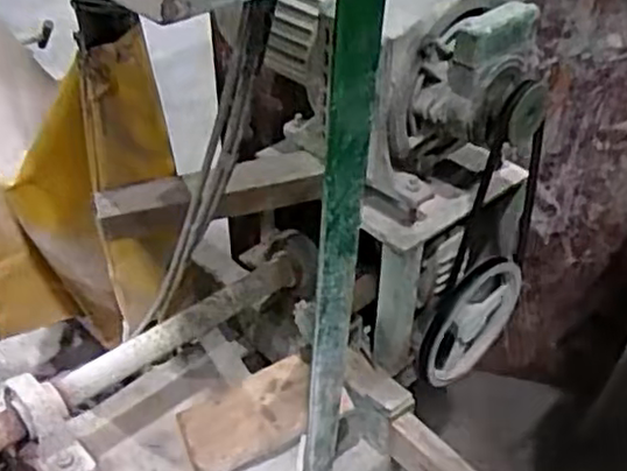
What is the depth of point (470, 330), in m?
1.071
